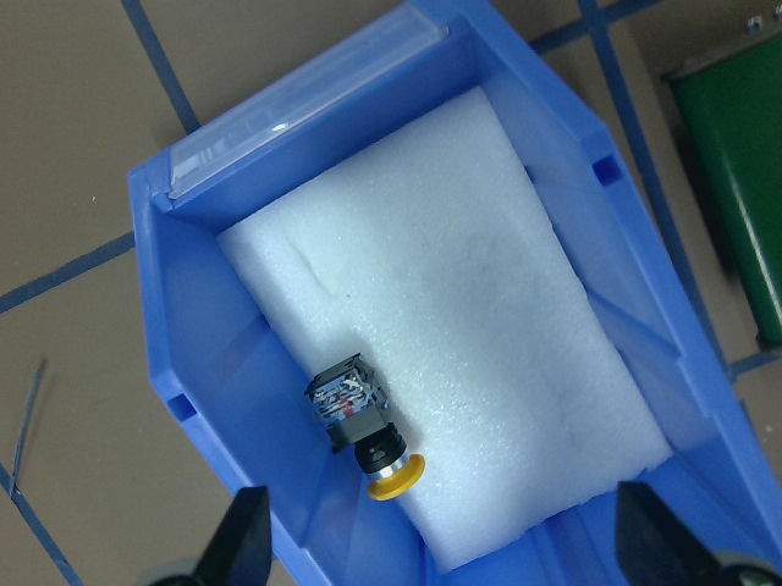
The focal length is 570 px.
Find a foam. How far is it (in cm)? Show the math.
Position in the image: (417, 256)
Endpoints: (347, 160), (541, 519)
Size in pixels = sqrt((541 - 347)^2 + (519 - 160)^2) = 408 px
True size: about 25.3 cm
Distance = focal length * true size / size in pixels = 570 * 25.3 / 408 = 35.3 cm
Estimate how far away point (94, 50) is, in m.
0.322
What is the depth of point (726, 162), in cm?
28.3
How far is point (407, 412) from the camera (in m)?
0.344
